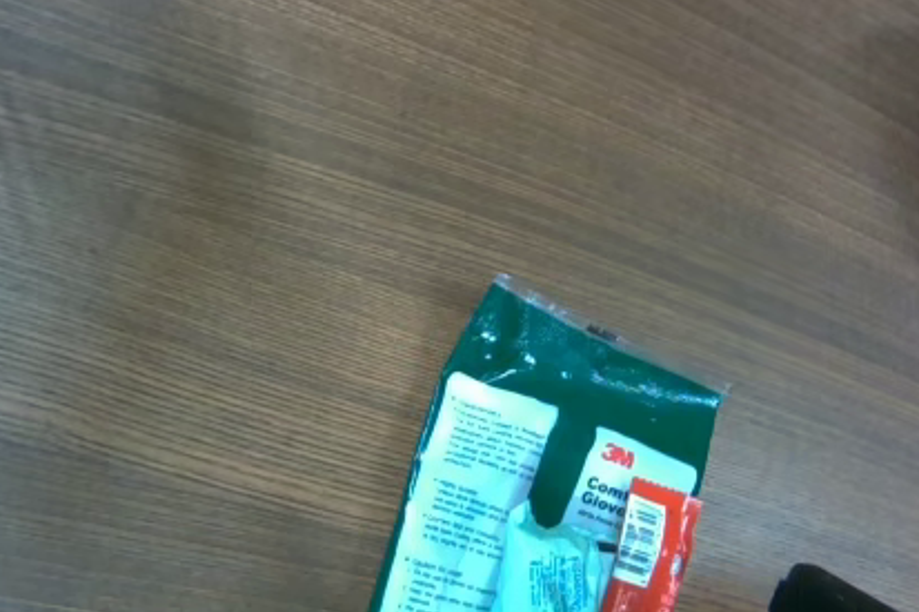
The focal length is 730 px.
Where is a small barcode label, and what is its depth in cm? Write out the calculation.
Pixel: (644, 530)
Edge pixels: (632, 584), (649, 502)
Span in the image = sqrt((649 - 632)**2 + (584 - 502)**2) = 84 px
Actual span ~ 3.2 cm
Distance from the camera = focal length * actual span / span in the image = 730 * 3.2 / 84 = 27.8 cm
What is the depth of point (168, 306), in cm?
28.4
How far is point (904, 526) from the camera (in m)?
0.380
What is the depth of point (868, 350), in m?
0.380
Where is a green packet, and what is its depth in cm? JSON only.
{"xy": [564, 419], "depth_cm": 31.3}
